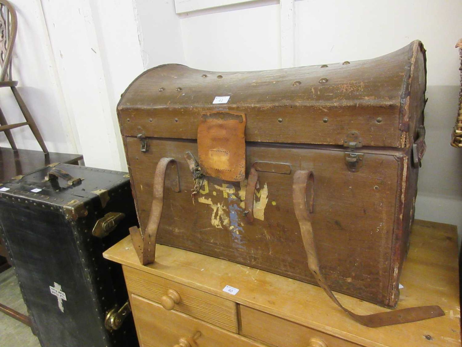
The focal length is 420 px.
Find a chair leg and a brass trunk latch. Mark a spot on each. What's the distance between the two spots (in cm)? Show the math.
Chair leg: at (29, 119), depth ≈ 221.9 cm
Brass trunk latch: at (351, 155), depth ≈ 91.8 cm
Difference across the image ≈ 135.7 cm
Depth difference = 221.9 - 91.8 = 130.1 cm
Total distance = √(difference across the image² + depth difference²) = √(135.7² + 130.1²) = 188.0 cm
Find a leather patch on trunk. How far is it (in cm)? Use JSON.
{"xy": [222, 145], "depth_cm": 107.2}
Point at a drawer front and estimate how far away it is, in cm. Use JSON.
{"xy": [186, 297], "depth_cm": 117.5}
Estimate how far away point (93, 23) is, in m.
1.549
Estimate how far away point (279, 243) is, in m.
1.091
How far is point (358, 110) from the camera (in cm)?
89.4
